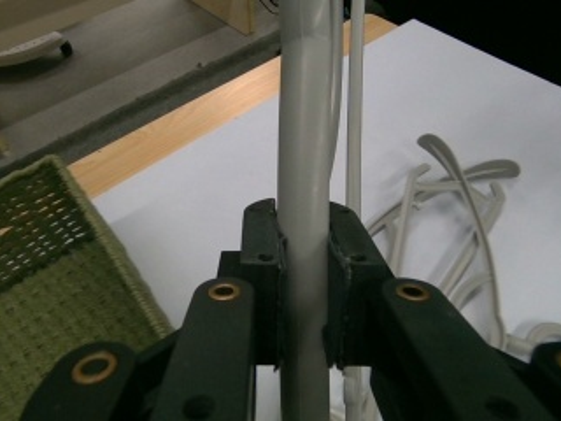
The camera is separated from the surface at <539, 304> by 37.3 centimetres.
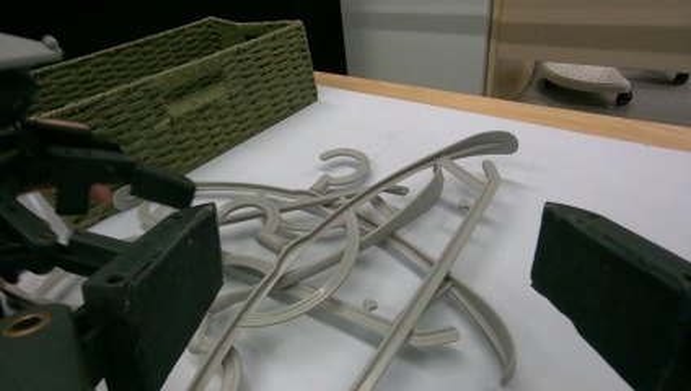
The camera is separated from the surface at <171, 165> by 42.3 centimetres.
